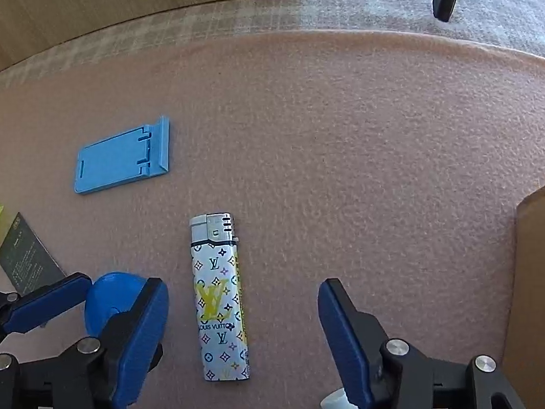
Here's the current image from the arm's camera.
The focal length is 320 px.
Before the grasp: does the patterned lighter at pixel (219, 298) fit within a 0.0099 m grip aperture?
no
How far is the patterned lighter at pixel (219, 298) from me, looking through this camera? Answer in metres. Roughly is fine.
0.14 m
